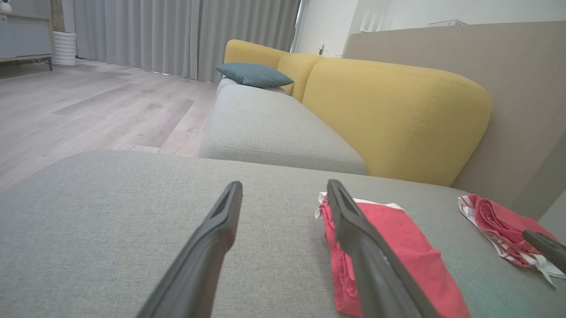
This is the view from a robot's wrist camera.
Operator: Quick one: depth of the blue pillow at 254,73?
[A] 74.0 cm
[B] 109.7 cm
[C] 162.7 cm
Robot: [C] 162.7 cm
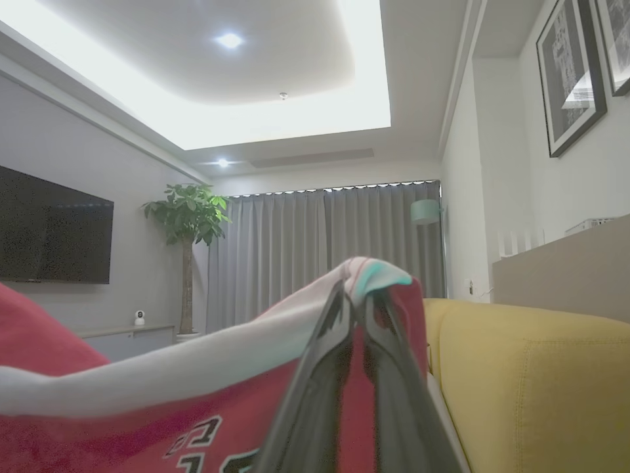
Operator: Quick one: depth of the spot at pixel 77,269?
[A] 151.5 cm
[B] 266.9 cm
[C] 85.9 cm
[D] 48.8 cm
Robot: [B] 266.9 cm
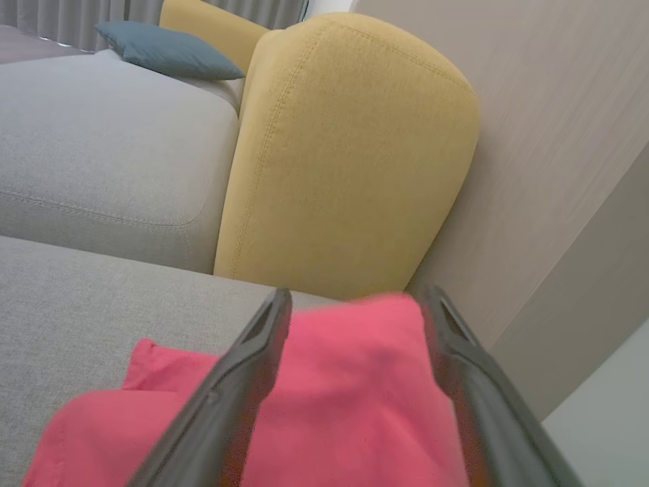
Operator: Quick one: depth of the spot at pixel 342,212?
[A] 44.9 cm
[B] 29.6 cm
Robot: [A] 44.9 cm
